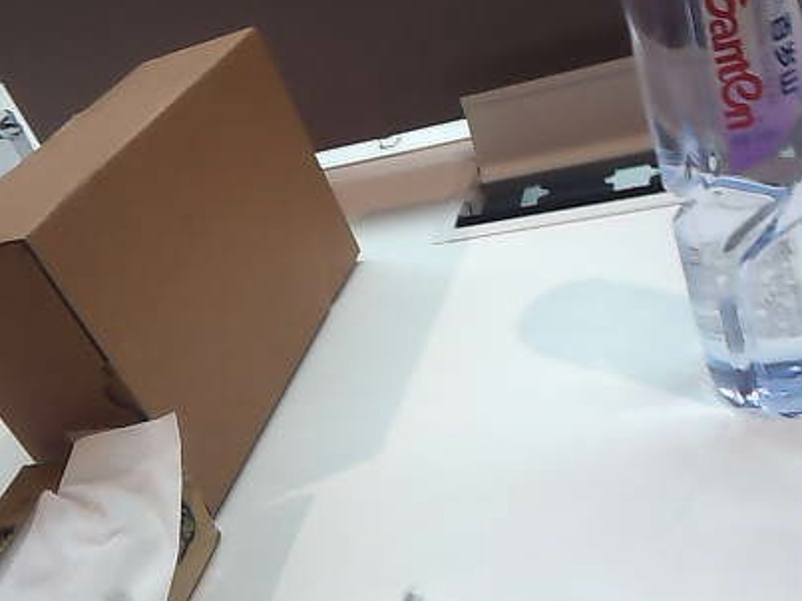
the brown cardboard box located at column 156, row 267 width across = 9.5 inches
